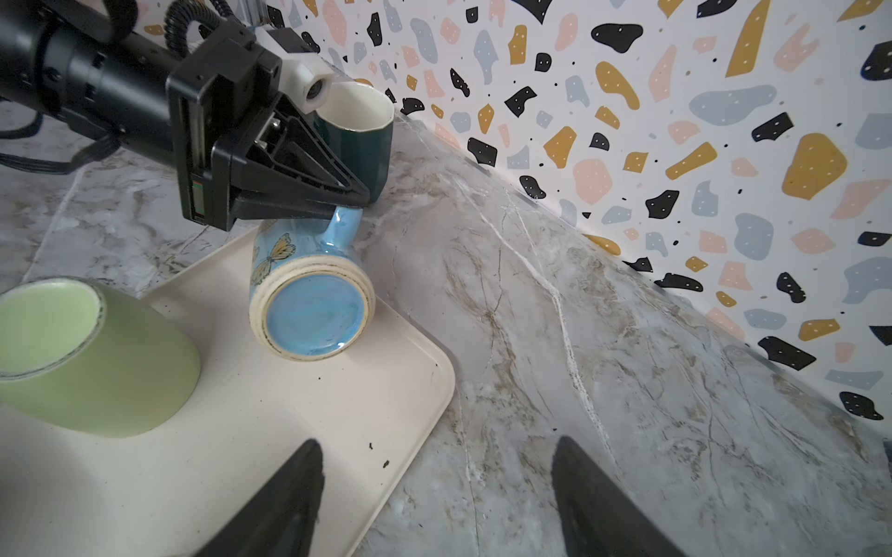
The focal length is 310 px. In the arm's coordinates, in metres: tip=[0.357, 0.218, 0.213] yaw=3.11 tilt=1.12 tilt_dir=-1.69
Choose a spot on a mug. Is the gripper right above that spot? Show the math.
Mug: at (309, 294)
Going straight down, the gripper lands at: (389, 498)
Gap right in the picture ≈ -0.068 m
Gap up in the picture ≈ 0.097 m
Picture right, in the arm's axes = (cos(yaw), sin(yaw)) = (cos(3.11), sin(3.11)) = (-1.000, 0.032)
Picture up, in the arm's axes = (-sin(yaw), cos(yaw)) = (-0.032, -1.000)
Move = gap right × picture right + gap up × picture up = -0.068 × (-1.000, 0.032) + 0.097 × (-0.032, -1.000) = (0.065, -0.099) m
Goal = tip + move = (0.357, 0.218) + (0.065, -0.099) = (0.422, 0.119) m
Distance to move = √(0.065² + (-0.099)²) = 0.118 m
Lined up (within 0.02 m)? 0.118 ≥ 0.02, so no
